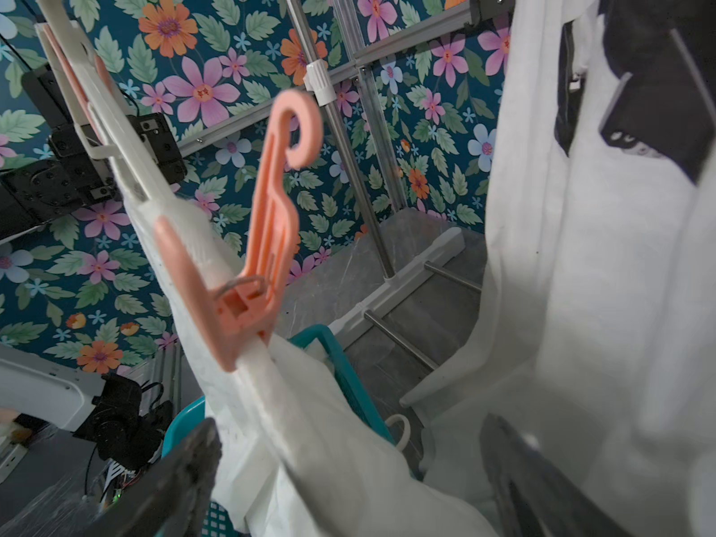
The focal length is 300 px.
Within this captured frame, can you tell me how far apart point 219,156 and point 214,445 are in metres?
0.739

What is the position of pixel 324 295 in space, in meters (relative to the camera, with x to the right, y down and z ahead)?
(-0.083, 0.061, 0.731)

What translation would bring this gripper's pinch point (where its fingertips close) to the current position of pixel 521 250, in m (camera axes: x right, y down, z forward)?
(0.169, -0.066, 0.220)

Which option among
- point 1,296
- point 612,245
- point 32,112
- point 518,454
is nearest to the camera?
point 518,454

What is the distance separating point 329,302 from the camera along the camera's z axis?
704mm

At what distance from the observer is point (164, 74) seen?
1.972ft

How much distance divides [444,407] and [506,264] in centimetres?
17.7

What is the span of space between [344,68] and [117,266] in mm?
709

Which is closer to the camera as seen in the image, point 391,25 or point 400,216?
point 391,25

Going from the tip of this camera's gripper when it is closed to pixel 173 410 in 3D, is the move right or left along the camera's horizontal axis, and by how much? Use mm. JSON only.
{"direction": "left", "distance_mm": 373}

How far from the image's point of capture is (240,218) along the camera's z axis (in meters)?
0.777

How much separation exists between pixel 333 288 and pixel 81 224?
0.574 m

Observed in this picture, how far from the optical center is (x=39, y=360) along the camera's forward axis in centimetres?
41.2

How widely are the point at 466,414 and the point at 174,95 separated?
30.18 inches

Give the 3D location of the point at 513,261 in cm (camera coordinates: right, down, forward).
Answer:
(16.3, -0.7, 32.6)

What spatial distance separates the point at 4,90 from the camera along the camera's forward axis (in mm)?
511

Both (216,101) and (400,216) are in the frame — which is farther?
(400,216)

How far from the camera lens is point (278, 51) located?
68.3 centimetres

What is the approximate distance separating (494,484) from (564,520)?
35mm

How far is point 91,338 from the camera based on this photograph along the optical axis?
0.710 metres

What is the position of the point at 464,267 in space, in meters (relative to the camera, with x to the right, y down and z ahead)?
(0.218, -0.003, 0.635)

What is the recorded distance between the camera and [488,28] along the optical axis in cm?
46.6

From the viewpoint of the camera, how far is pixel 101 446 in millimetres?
448

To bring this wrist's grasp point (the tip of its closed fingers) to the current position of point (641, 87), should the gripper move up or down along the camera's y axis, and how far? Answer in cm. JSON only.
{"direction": "up", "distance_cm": 11.3}

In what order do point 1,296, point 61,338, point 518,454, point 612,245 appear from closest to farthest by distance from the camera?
point 518,454
point 612,245
point 1,296
point 61,338

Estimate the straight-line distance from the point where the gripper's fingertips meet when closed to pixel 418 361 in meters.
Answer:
0.421

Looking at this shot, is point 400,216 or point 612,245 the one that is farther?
point 400,216
